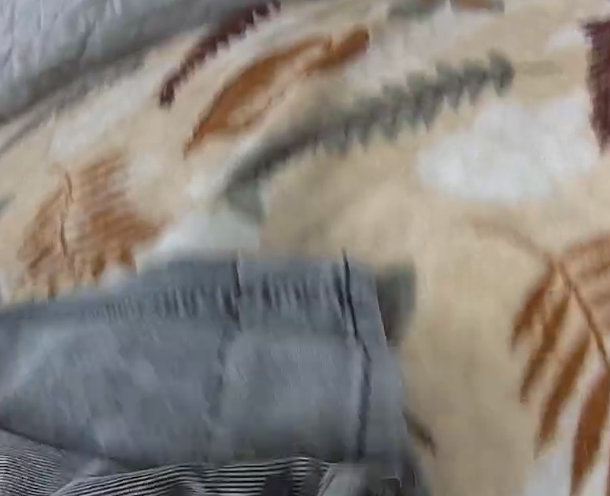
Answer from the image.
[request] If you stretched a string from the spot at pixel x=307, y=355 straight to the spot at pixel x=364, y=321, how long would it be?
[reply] ~0.028 metres
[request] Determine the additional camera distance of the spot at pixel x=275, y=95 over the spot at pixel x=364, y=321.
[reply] The spot at pixel x=275, y=95 is farther by 0.165 metres.
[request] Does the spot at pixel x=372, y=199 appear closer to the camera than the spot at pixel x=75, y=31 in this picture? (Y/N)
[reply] Y.
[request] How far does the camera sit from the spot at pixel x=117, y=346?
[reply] Depth: 0.202 metres.
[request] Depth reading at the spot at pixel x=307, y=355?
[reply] Approximately 0.183 metres.
